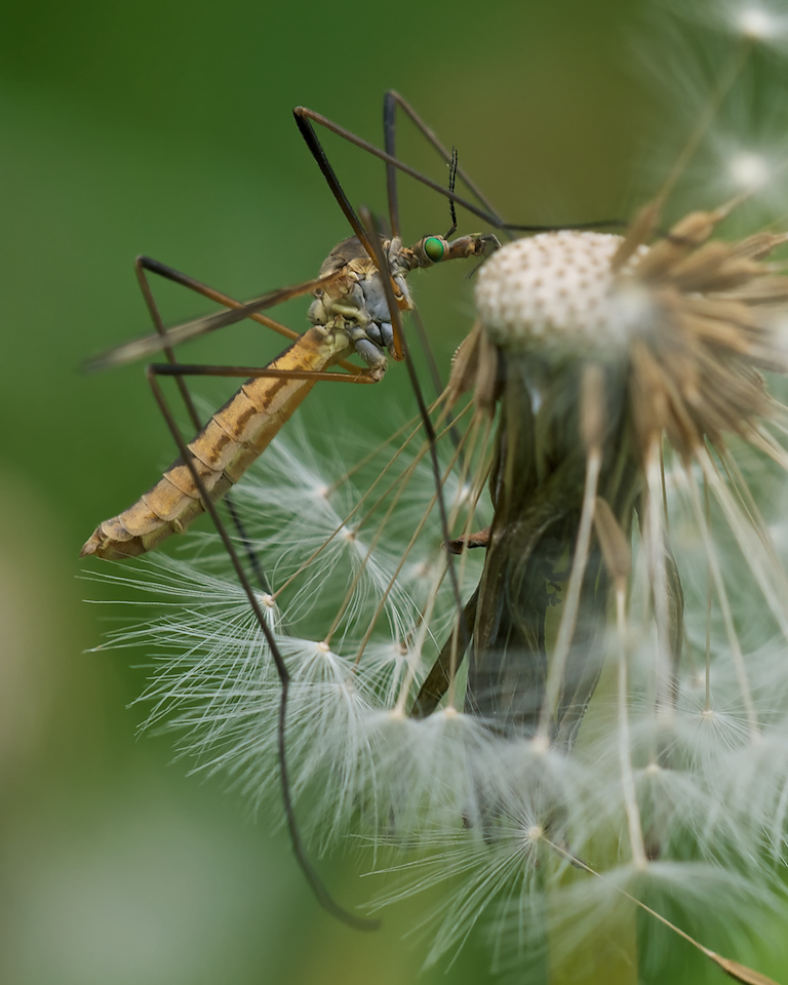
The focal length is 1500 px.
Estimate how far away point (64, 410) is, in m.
0.058
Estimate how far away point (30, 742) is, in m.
0.053
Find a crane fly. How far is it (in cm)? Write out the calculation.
Position in the image: (291, 376)
Edge pixels: (298, 856), (408, 111)
Size in the image = √((408 − 298)² + (856 − 111)²) = 753 px
True size ≈ 2.6 cm
Depth = focal length × true size ÷ size in the image = 1500 × 2.6 ÷ 753 = 5.2 cm
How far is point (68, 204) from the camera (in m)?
0.061
